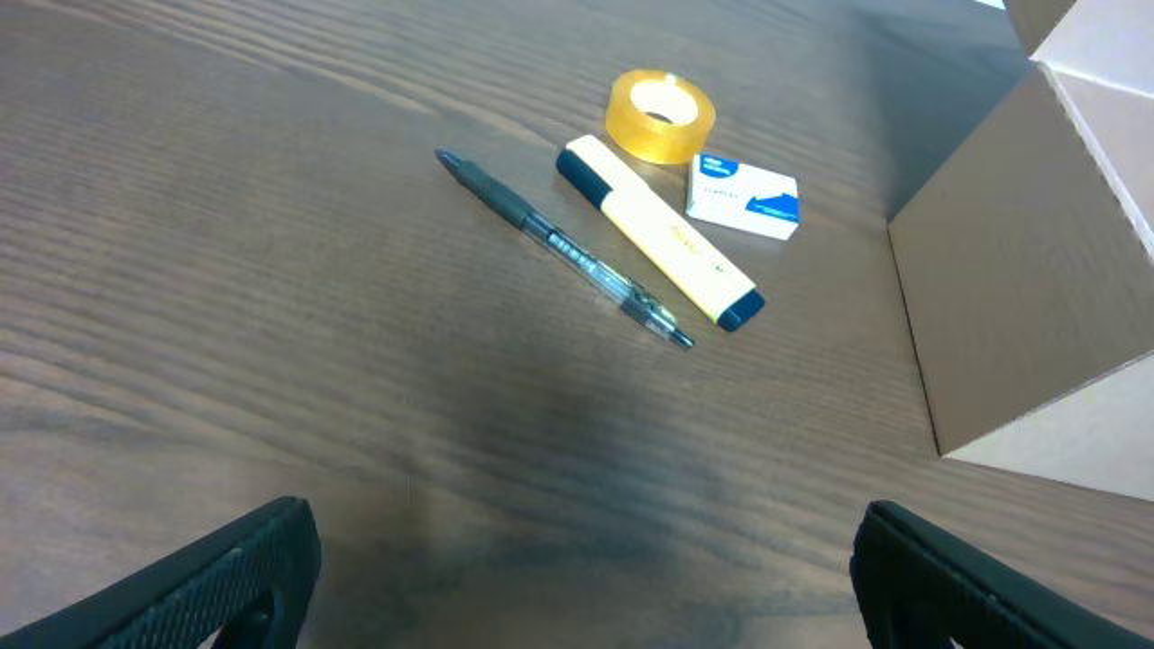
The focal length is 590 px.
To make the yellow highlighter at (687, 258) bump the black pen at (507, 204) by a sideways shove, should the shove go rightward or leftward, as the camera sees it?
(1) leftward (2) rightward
(1)
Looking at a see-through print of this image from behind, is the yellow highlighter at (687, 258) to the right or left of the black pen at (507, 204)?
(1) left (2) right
(1)
